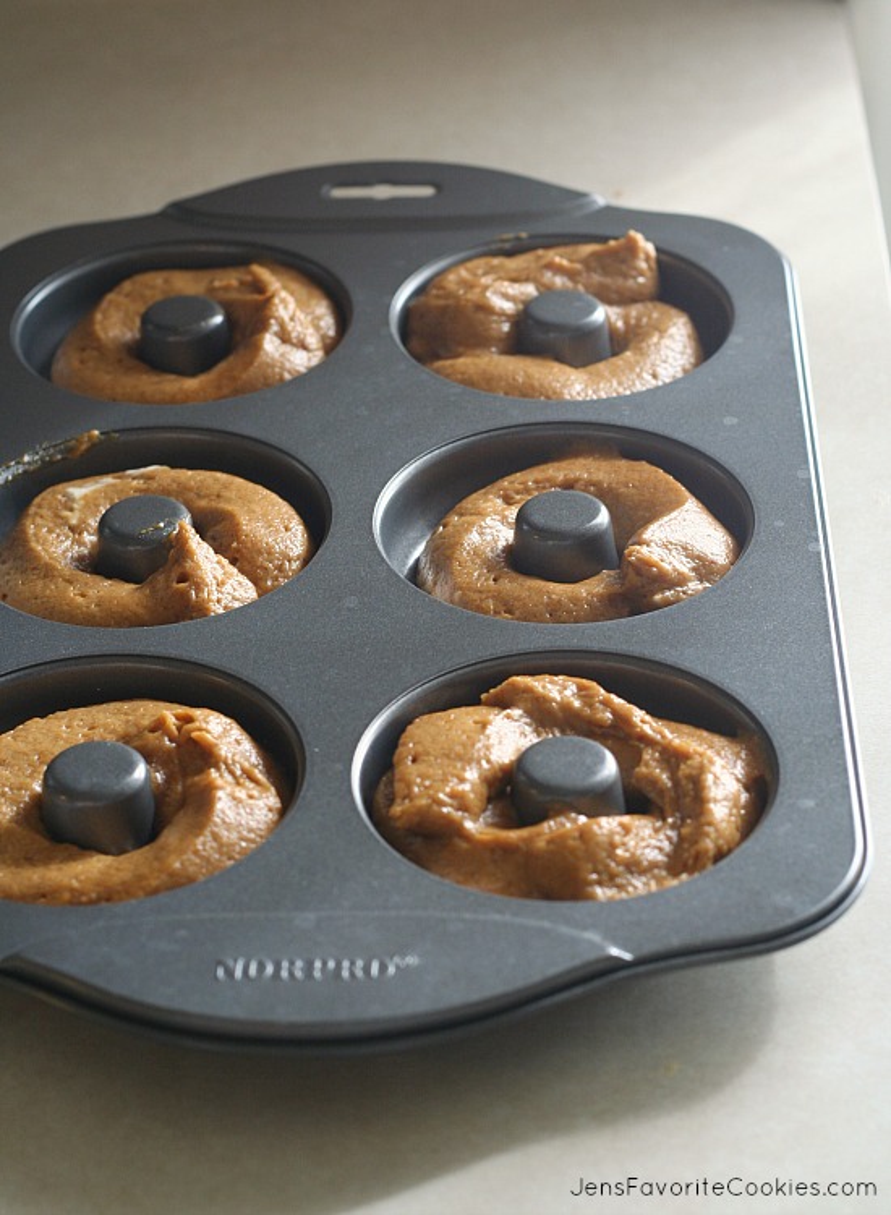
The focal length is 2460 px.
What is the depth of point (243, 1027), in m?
0.473
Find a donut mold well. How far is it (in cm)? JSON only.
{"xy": [572, 663], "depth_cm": 55.9}
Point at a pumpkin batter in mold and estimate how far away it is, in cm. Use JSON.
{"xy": [567, 844], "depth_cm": 51.0}
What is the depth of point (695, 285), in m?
0.718
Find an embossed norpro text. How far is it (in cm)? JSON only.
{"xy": [311, 969], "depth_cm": 48.1}
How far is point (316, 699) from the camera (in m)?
0.546
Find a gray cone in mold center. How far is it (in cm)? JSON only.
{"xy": [566, 780], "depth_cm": 52.0}
